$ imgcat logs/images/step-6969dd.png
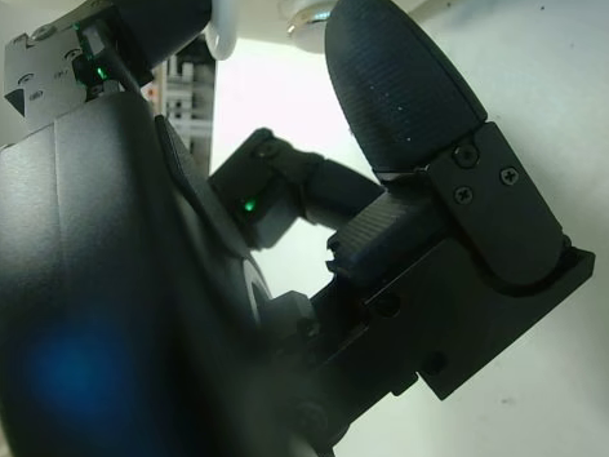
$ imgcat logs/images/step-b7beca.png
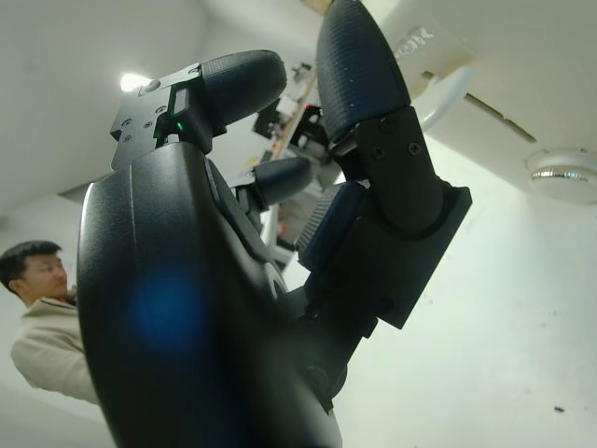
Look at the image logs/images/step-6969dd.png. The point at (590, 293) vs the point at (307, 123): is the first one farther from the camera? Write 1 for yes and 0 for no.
0
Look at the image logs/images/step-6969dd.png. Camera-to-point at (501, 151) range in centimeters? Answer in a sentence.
The depth is 5.1 centimeters.
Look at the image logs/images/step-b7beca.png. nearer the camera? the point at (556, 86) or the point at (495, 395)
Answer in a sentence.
The point at (556, 86) is the nearer one.
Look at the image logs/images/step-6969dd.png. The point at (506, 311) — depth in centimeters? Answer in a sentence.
I'd say 5.4 centimeters.
